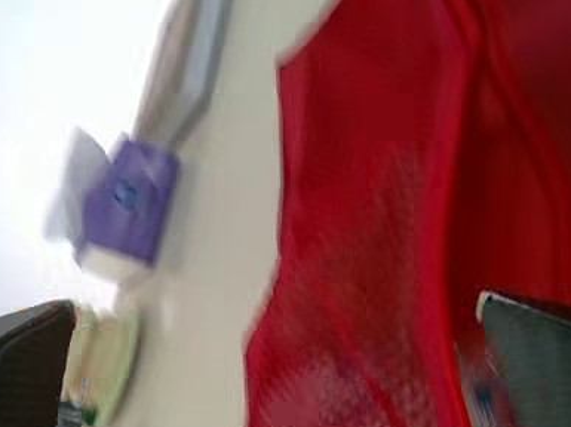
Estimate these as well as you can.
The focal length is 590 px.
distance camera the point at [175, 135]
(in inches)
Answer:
25.2 inches
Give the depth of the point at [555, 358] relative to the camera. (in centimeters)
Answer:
8.2 centimeters
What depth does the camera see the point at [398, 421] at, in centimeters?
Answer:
14.7 centimeters
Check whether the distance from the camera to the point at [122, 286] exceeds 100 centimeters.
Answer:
no
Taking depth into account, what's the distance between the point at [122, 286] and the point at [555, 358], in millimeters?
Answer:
584 millimeters
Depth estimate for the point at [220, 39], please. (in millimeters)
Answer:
621 millimeters
